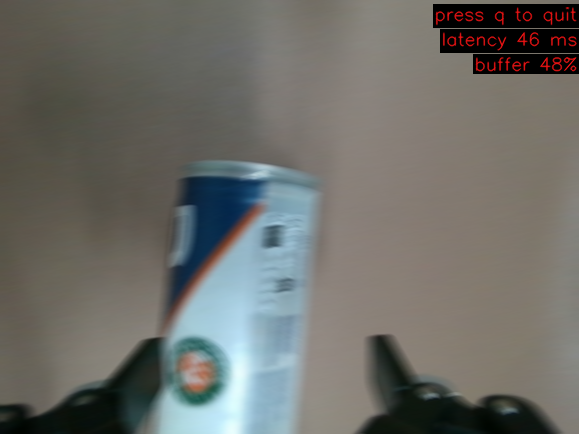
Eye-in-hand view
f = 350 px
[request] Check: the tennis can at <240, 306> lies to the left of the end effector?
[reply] yes
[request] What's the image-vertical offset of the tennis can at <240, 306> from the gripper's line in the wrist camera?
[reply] up: 2.1 centimetres
